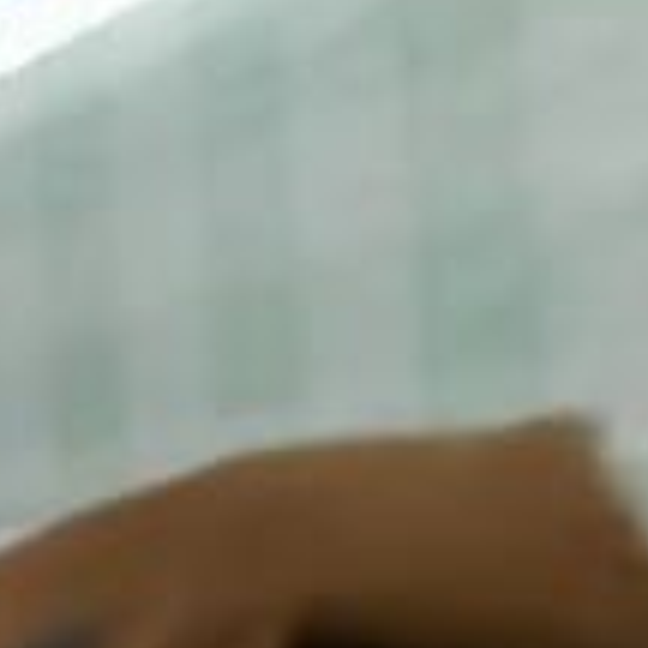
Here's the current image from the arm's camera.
If I'm looking through this camera, how far away is the surface at 315,309? Round it.
About 37 cm.
Measure the straight-line distance from the surface at 471,177 to the surface at 213,93. Round it.
About 9 cm.
How far off is the surface at 213,93 from whoever took this picture? Round it.
About 40 cm.
Tell me if the surface at 585,177 is nearer to the camera than 22 cm.
No.
From where this photo was taken, how far away is the surface at 609,195? Round it.
About 32 cm.
Work out how far the surface at 597,231 is from the camera's viewpoint. Round it.
About 32 cm.
